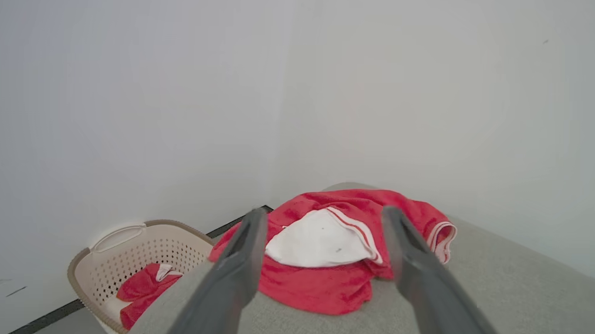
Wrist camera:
Operator: What distance separates the spot at pixel (418,218) from the camera?
Robot: 373 mm.
Operator: If I'm looking through this camera, how far away is the garment at (327,286)?
Robot: 303 mm.
Operator: Which is farther away in this picture, the spot at pixel (562,218) or the spot at pixel (296,329)?
Robot: The spot at pixel (562,218).
Operator: What's the length of the vector from the garment at (327,286) to the spot at pixel (127,246)?
Robot: 567 mm.
Operator: Where along the depth axis is the spot at pixel (127,246), counting from the camera?
Robot: 681 mm.
Operator: how far away is the spot at pixel (340,225) from the camera in this shot
Robot: 356 mm.
Operator: What is the direct line distance between the spot at pixel (562,218) and the spot at pixel (495,74)?
Robot: 327 mm.
